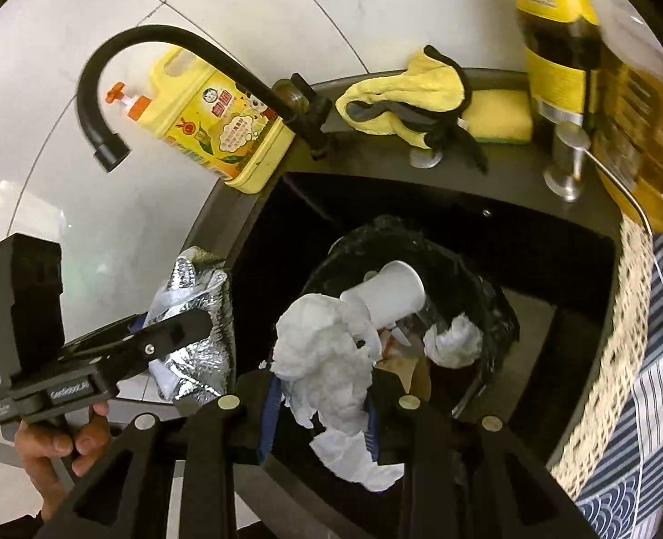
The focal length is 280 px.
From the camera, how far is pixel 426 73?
0.22m

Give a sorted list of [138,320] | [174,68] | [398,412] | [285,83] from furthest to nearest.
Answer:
[285,83] > [174,68] > [138,320] > [398,412]

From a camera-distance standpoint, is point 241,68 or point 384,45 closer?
point 241,68

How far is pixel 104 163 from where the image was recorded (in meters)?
0.12

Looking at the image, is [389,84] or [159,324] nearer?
[159,324]

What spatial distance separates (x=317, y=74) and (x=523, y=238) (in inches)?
13.26

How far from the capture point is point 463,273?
0.26 m

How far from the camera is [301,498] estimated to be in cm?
19.4

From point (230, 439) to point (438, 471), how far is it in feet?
0.18

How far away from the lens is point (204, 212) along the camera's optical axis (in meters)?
0.39

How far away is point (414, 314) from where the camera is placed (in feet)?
1.10

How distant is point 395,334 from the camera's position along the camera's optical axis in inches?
13.28

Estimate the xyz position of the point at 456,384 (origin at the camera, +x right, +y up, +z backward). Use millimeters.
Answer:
(153, -136, -293)

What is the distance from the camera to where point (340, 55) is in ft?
0.92

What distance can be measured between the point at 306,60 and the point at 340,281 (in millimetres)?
317

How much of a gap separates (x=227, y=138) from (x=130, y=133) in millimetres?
143

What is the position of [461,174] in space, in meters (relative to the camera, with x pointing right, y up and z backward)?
(0.121, 0.088, -0.229)
